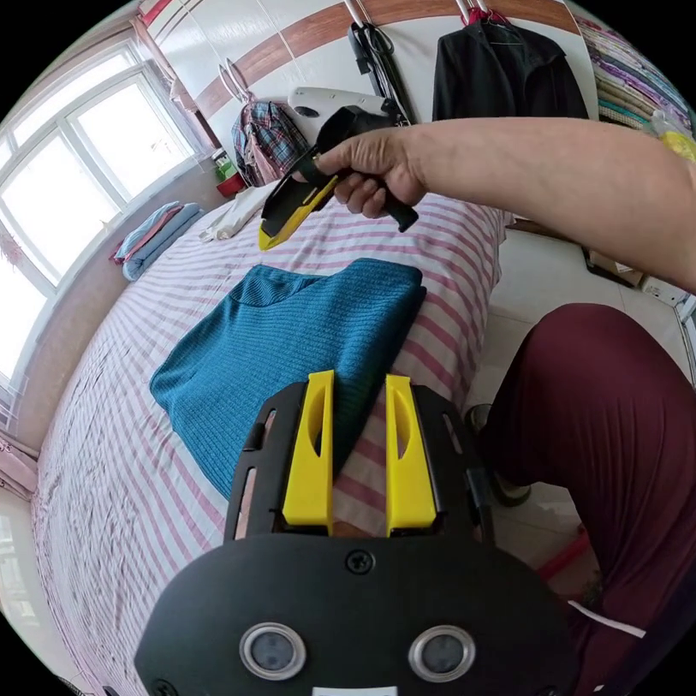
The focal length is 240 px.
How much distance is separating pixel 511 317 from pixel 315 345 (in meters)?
1.065

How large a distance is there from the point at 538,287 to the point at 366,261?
1.212 m

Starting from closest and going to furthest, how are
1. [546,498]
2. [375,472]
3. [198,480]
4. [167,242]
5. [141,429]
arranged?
[375,472] < [198,480] < [141,429] < [546,498] < [167,242]

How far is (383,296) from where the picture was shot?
9.72 inches

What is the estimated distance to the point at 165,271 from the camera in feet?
3.123

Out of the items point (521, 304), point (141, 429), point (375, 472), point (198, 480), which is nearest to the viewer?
point (375, 472)

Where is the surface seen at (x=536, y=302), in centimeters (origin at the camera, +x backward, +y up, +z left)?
(-94.2, 24.3, -90.3)

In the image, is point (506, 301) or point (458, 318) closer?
point (458, 318)

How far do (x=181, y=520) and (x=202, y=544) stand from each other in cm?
5.7

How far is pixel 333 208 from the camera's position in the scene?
53.0 centimetres

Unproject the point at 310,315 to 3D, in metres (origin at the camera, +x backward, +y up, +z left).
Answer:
(-0.274, 0.038, 0.043)

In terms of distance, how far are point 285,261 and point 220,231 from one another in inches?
20.79

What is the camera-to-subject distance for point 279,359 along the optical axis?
258 millimetres

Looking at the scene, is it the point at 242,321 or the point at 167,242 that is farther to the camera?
the point at 167,242

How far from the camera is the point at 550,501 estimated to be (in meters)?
0.500

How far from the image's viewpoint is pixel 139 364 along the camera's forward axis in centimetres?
52.6

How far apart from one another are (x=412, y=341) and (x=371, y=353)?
7.5cm

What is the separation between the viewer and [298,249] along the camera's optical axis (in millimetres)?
481

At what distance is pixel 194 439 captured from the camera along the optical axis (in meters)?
0.230

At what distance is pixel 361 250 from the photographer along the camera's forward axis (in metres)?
0.390

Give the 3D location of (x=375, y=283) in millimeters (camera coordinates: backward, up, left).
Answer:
(-255, 70, -29)

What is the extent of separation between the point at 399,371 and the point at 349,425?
0.084 m

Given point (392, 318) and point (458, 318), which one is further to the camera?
point (458, 318)
